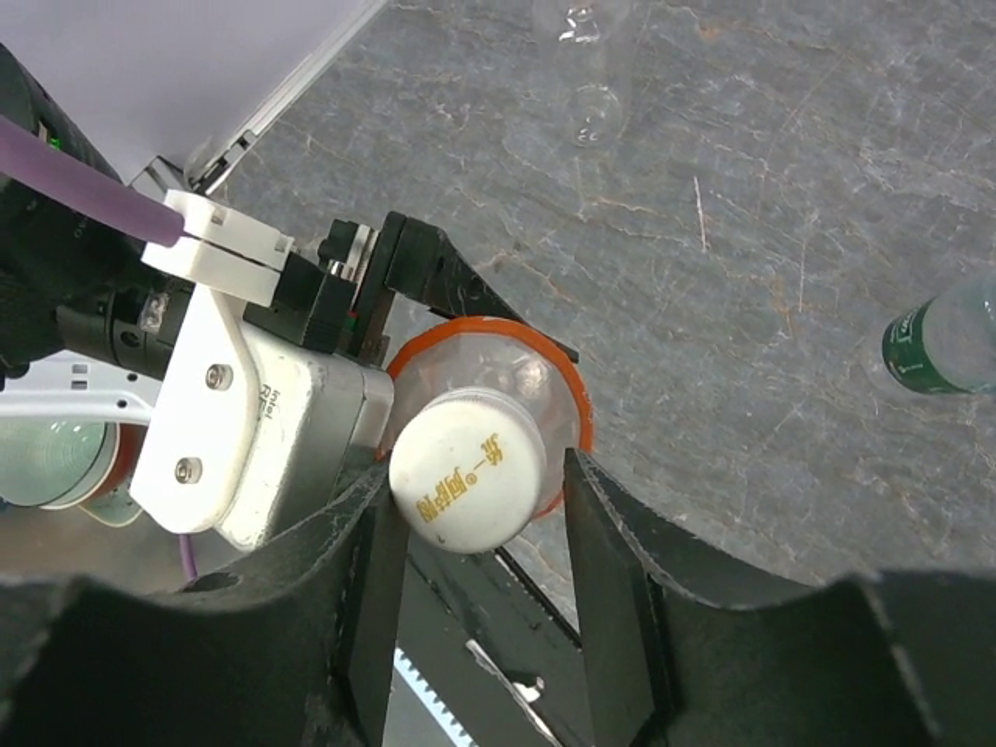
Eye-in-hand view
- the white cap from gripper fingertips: 32 mm
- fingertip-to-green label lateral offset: right 267 mm
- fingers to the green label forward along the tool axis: 174 mm
